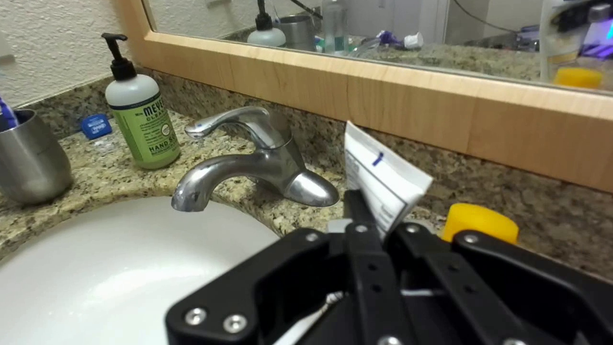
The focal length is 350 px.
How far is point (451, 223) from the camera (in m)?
0.21
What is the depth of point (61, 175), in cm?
46.9
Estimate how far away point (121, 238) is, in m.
0.47
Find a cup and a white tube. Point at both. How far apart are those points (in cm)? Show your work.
Cup: pixel (30, 158), depth ≈ 43.5 cm
White tube: pixel (386, 175), depth ≈ 14.3 cm
Difference across the image ≈ 37.4 cm
Depth difference = 43.5 − 14.3 = 29.2 cm
Total distance = √(difference across the image² + depth difference²) = √(37.4² + 29.2²) = 47.4 cm
